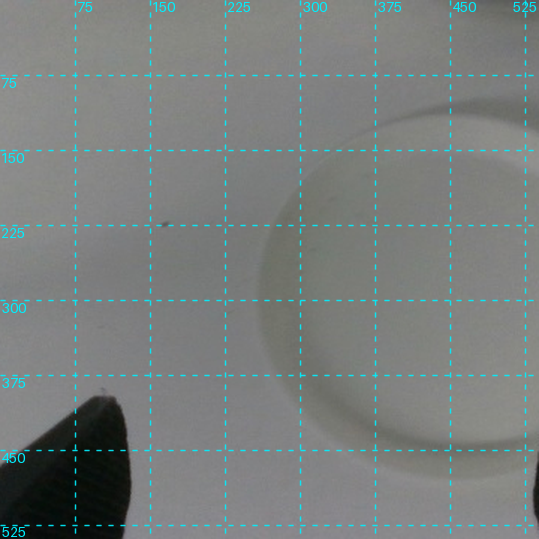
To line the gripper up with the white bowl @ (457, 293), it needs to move 7 cm right.
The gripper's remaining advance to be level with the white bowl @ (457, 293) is 22 cm.
